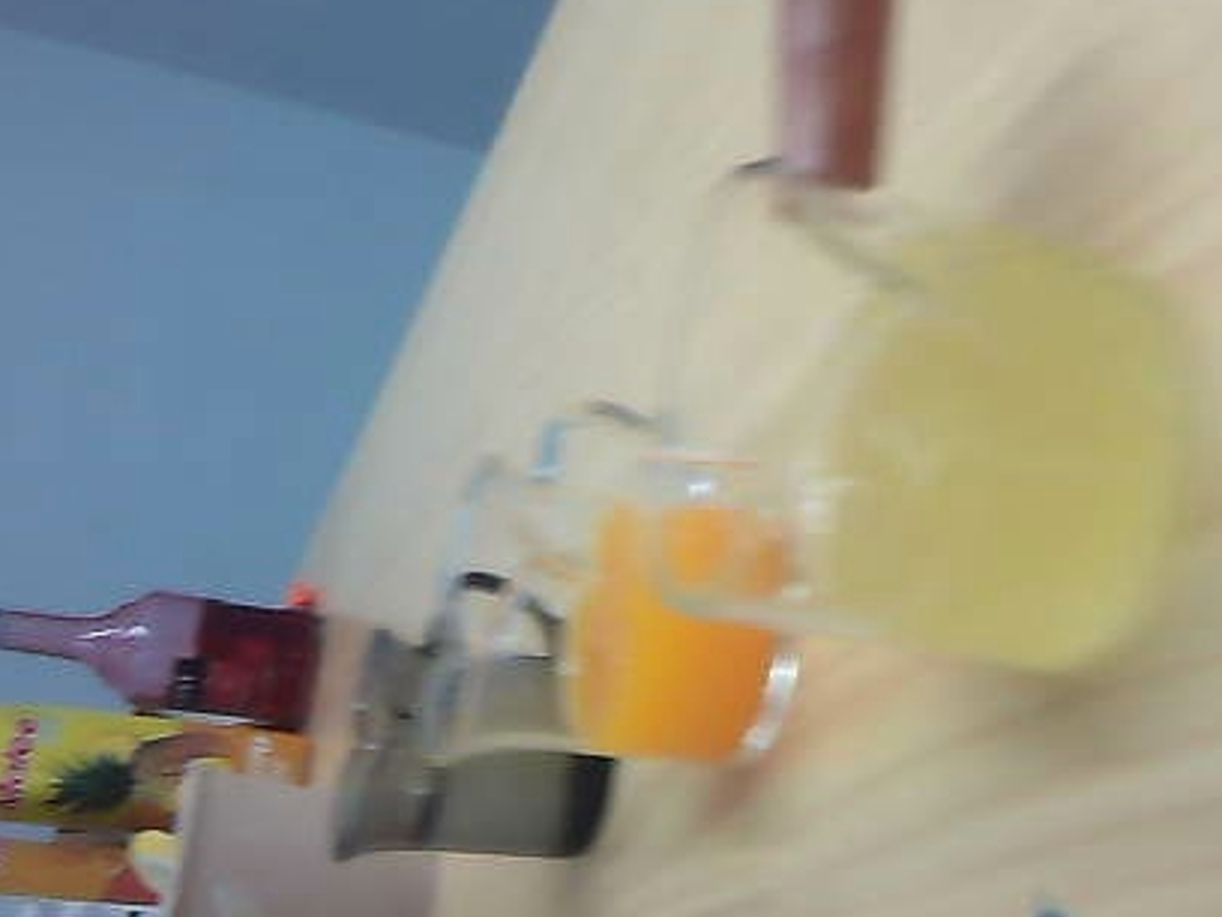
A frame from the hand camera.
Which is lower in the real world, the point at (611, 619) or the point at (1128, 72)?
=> The point at (1128, 72)
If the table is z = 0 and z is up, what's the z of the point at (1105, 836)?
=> 0 centimeters
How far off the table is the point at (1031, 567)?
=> 2 centimeters
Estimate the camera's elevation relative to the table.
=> 11 centimeters
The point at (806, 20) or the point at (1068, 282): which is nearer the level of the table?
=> The point at (1068, 282)
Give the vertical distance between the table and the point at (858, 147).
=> 4 centimeters
